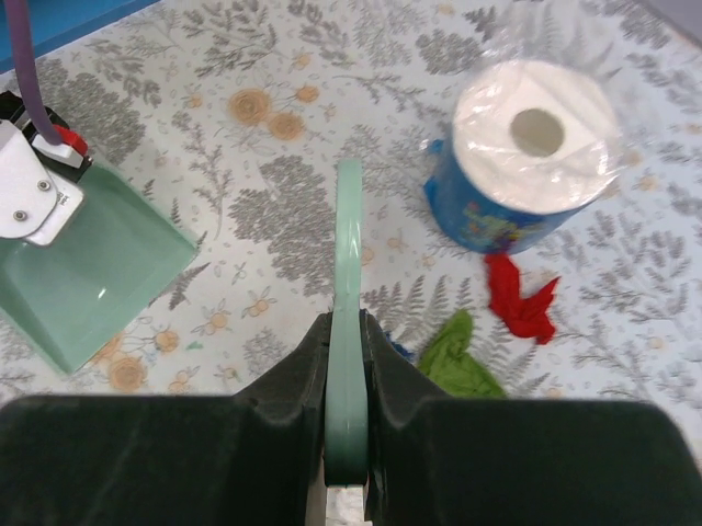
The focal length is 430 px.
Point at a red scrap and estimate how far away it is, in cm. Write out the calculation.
Position in the image: (524, 317)
Opposite edges: (492, 296), (551, 301)
Apparent span = √((551 − 492)² + (301 − 296)²) = 59 px
Actual span ≈ 4.5 cm
Distance from the camera = focal length × actual span / apparent span = 430 × 4.5 / 59 = 32.8 cm
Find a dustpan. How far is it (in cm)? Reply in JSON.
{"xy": [71, 293], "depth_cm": 35.4}
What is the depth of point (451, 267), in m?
0.357
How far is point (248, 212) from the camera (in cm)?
37.1
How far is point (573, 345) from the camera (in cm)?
34.0
